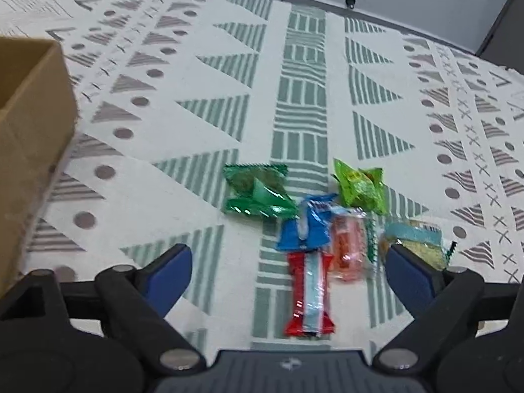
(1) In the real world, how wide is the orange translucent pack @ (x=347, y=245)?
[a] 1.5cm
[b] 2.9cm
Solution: [b]
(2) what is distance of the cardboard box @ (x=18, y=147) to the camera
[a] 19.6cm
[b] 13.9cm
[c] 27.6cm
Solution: [a]
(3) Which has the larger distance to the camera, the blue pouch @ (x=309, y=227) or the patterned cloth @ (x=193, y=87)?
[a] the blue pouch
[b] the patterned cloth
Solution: [b]
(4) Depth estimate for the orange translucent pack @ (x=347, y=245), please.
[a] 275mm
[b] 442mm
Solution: [a]
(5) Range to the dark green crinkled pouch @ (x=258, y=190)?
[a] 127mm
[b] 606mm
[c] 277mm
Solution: [c]
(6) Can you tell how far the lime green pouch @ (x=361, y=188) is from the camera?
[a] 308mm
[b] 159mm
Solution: [a]
